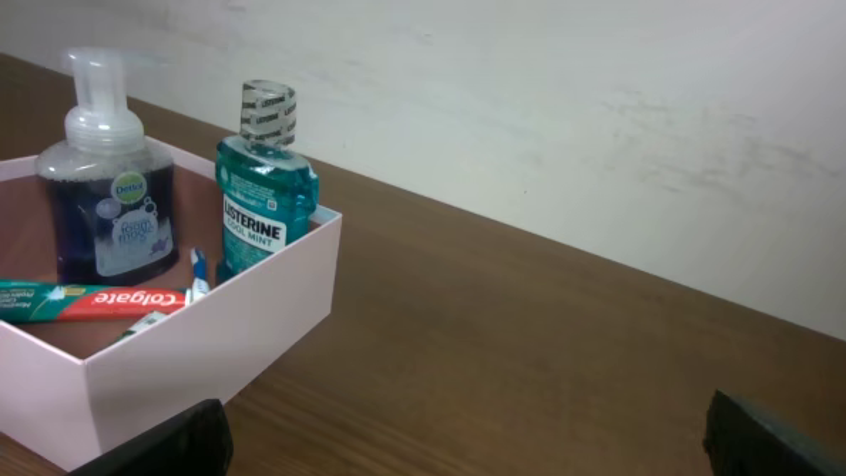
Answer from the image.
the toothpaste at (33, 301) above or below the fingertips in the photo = above
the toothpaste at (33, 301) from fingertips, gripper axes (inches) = 11 left; 3 down; 7 forward
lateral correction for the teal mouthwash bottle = left
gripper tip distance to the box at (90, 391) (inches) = 7
